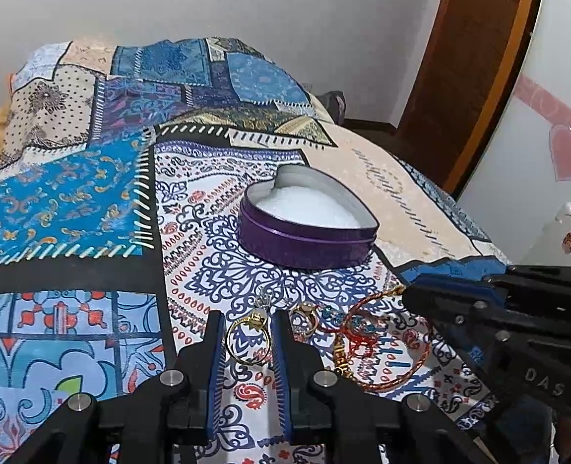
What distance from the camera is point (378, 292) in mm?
204

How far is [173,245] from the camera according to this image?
207 millimetres

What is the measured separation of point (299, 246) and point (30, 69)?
2.301ft

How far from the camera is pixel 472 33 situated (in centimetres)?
131.7

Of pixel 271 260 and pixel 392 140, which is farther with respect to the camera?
pixel 392 140

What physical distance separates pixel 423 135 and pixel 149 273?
2.098 meters

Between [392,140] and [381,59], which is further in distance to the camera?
[392,140]

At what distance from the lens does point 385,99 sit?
203.0 centimetres

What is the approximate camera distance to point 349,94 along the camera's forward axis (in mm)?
1878

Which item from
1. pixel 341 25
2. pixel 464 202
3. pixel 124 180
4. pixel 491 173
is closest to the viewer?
pixel 124 180

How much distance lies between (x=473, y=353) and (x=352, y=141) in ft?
1.162

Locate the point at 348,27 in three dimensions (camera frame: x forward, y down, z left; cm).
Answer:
(150.1, -122.1, -41.5)

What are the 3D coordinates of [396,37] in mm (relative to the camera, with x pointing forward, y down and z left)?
(1657, -1300, -786)

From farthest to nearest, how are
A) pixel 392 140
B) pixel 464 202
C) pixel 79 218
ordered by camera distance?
pixel 392 140, pixel 464 202, pixel 79 218

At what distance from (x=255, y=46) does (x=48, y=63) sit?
1.193 meters

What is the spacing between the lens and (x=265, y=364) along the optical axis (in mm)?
154

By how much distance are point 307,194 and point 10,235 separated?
250mm

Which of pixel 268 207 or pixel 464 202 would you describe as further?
pixel 464 202

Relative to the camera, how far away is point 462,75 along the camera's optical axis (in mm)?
1473

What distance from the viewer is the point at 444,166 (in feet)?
5.616

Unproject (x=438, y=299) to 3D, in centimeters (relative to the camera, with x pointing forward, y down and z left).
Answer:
(14.4, 3.4, -8.2)

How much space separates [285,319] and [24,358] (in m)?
0.140

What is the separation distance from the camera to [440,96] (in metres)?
1.673
